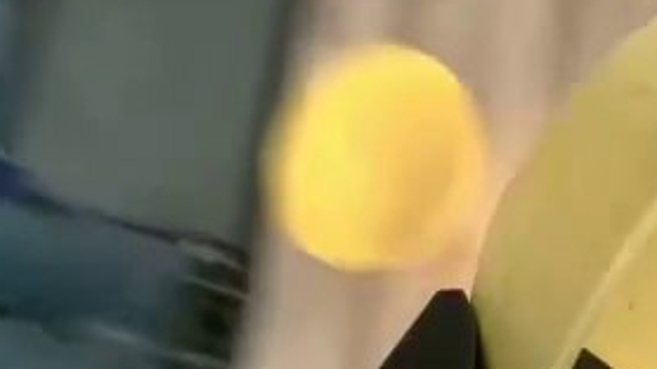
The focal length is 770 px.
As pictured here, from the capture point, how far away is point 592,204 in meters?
0.077

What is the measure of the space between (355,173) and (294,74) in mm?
96

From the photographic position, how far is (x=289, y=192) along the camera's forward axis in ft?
1.378

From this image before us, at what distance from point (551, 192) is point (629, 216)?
0.074ft

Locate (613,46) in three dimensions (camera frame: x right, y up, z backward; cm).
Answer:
(14.8, 7.2, -38.6)

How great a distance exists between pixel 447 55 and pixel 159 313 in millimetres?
223

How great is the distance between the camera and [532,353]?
0.073m

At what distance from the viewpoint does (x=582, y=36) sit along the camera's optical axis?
1.303 ft

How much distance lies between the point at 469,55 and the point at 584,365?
0.374 meters

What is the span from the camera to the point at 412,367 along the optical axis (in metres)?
0.078

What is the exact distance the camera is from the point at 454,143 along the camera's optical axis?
0.419 metres

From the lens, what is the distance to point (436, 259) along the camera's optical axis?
41.0 centimetres

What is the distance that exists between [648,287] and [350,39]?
1.266ft

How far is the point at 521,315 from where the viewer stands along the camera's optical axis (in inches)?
3.18

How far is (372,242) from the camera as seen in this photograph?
428mm

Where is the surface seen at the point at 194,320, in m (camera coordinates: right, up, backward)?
(-0.073, -0.076, -0.440)

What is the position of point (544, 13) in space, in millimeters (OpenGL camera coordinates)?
(120, 94, -415)
